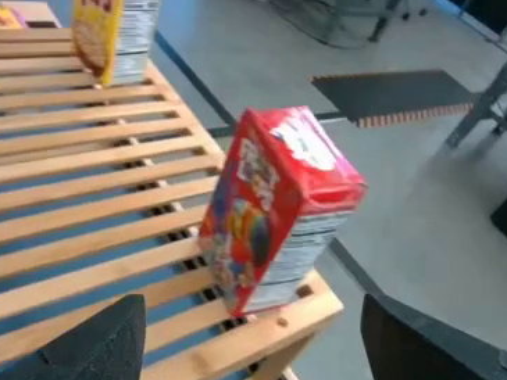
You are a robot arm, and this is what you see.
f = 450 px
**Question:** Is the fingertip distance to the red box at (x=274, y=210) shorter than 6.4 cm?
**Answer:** Nope

